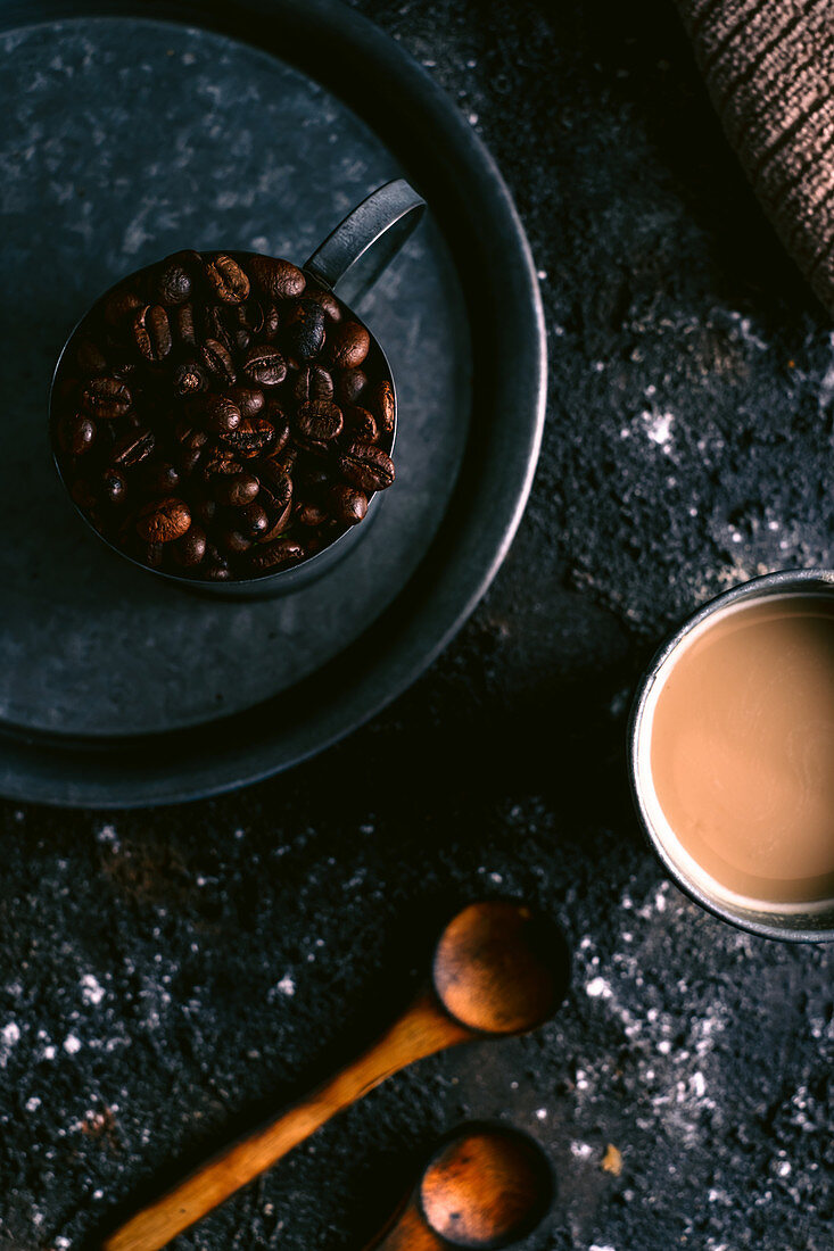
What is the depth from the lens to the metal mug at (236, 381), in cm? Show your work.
Edges: (407, 183), (101, 539)
Physical size across the line of sight: about 9.3 cm
Size in pixels = sqrt((407 - 101)^2 + (539 - 183)^2) = 469 px
Focal length: about 2260 px
Depth = focal length * physical size / size in pixels = 2260 * 9.3 / 469 = 44.8 cm
